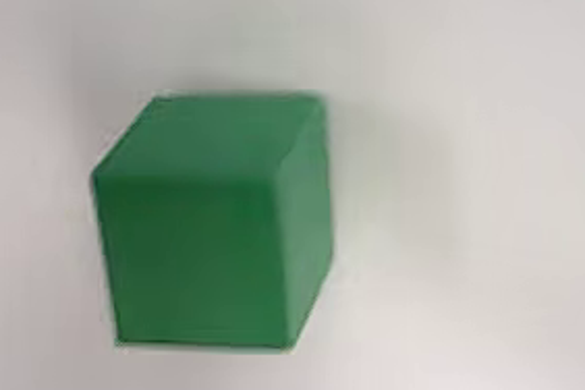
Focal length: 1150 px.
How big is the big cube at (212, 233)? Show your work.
Actual size ≈ 2.9 cm
Opposite edges: (208, 93), (217, 346)
Size in the image = √((217 − 208)² + (346 − 93)²) = 253 px
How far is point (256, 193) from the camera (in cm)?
11.4
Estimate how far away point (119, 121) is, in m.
0.14
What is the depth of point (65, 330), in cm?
15.0
